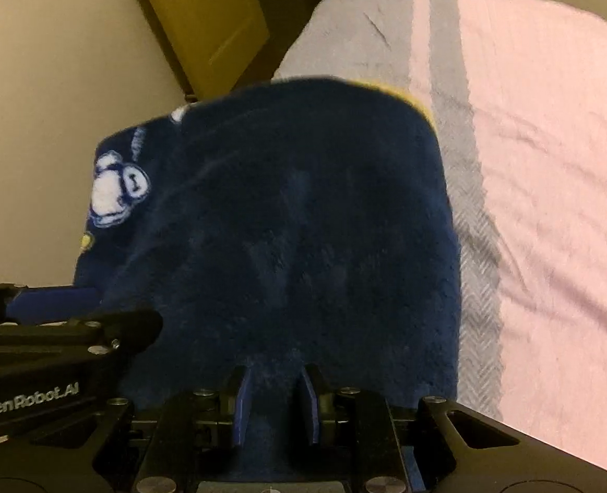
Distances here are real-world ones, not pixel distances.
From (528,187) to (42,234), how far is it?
121.4 centimetres

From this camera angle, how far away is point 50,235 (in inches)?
40.33

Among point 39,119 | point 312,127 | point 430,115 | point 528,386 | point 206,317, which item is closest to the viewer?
point 206,317

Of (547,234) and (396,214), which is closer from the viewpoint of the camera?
(396,214)

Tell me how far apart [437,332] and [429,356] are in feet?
0.039

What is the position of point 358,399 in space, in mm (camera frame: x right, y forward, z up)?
(14, 92, -38)

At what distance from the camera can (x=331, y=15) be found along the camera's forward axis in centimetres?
74.0

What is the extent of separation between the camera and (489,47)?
601 millimetres

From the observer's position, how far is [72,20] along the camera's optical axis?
0.934 m

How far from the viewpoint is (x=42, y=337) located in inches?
3.65

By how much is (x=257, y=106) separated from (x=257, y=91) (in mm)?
19

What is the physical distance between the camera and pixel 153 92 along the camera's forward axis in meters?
1.363

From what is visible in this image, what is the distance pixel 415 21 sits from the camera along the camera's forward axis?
66.5cm

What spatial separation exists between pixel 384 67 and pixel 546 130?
0.280m

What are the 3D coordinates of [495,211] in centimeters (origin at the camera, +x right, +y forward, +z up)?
(23.1, 42.7, 4.6)

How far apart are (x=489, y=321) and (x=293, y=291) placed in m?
0.282

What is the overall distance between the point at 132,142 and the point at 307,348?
182 mm

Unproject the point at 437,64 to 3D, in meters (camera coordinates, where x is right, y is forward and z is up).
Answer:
(0.234, 0.588, 0.313)

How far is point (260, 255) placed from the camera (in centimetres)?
17.4

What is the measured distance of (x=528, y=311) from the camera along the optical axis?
35.8 cm

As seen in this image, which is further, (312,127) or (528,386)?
(528,386)

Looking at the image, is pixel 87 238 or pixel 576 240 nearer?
pixel 87 238

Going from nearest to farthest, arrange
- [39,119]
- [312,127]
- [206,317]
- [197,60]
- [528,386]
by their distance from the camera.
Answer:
1. [206,317]
2. [312,127]
3. [528,386]
4. [39,119]
5. [197,60]
